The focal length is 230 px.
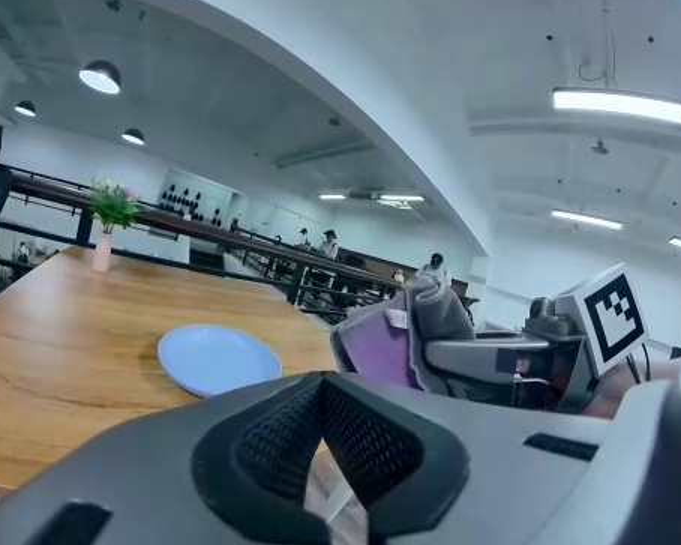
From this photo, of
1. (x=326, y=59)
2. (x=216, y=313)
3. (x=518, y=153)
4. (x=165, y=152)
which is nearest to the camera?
(x=216, y=313)

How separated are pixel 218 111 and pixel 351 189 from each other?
11.760 ft

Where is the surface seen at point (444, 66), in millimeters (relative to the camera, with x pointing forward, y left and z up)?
(2003, -1308, 2404)

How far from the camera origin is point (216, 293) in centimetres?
85.0

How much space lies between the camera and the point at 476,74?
1.917m

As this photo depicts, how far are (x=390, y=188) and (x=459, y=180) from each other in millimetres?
2587

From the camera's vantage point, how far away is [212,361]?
43.2 cm

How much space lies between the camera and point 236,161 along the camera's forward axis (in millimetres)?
4808

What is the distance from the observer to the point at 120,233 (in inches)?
147.19

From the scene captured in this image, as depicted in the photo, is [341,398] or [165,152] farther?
[165,152]

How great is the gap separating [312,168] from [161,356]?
580.2 centimetres

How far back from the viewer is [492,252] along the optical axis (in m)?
4.684

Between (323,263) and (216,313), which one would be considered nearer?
(216,313)

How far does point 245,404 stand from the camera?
75 mm

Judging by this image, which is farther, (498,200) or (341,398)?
(498,200)

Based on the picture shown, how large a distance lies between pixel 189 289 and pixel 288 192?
16.724ft

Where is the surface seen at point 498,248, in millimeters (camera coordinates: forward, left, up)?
(4623, -3577, 499)

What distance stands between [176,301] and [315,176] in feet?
17.949

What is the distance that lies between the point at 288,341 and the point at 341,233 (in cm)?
514.7

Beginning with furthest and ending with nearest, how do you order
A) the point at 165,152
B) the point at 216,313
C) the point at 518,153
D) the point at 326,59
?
the point at 165,152, the point at 518,153, the point at 326,59, the point at 216,313

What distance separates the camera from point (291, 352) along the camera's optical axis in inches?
24.97

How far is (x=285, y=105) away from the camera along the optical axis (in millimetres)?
3214

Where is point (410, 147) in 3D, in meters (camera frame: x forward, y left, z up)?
(2.026, -0.709, 1.217)
